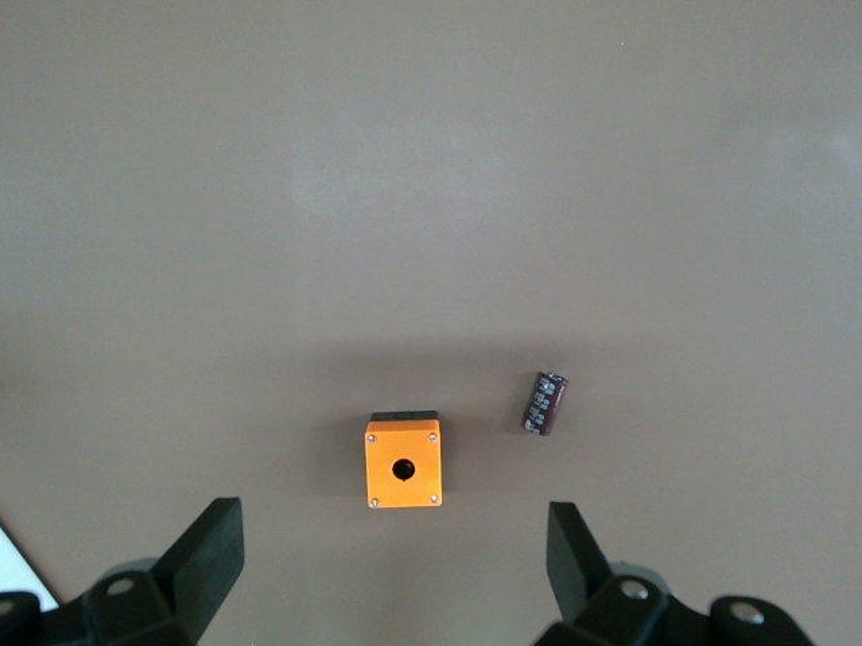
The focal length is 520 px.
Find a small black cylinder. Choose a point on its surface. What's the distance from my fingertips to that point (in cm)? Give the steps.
Where the fingertips would meet: at (400, 514), depth ≈ 16.4 cm
Small black cylinder: at (544, 405), depth ≈ 53.7 cm
Ahead = object depth - fingertip depth = 53.7 - 16.4 = 37.3 cm
Right of the fingertips ≈ 12.4 cm
Down from the fingertips ≈ 2.3 cm
Straight-line distance = √(ahead² + right² + down²) = √(37.3² + 12.4² + 2.3²) = 39.4 cm
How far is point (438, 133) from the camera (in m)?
0.515
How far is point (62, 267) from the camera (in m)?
0.525
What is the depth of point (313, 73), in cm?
50.4
